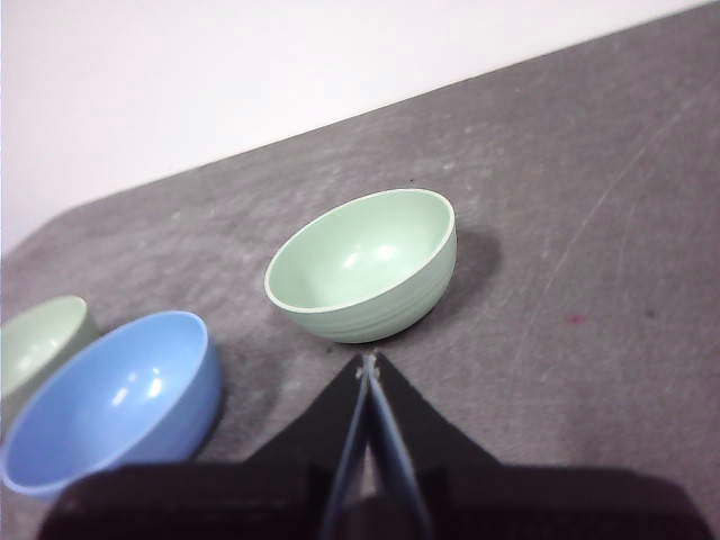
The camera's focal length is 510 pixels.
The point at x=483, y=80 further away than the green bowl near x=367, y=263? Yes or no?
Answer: yes
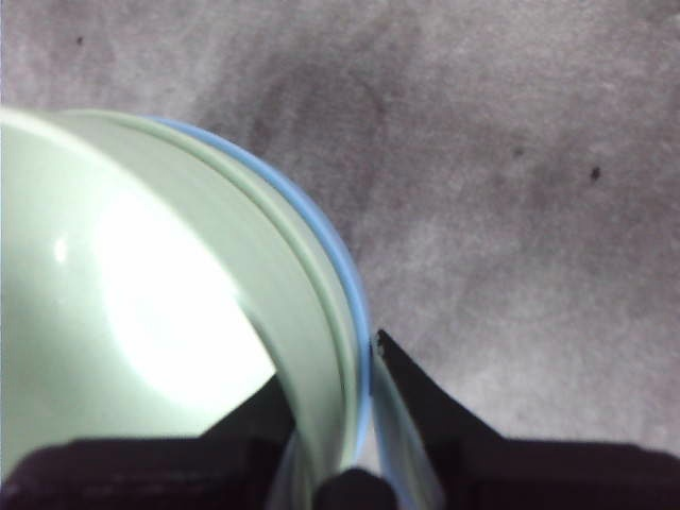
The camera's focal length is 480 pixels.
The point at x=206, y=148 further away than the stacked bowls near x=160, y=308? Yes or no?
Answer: no
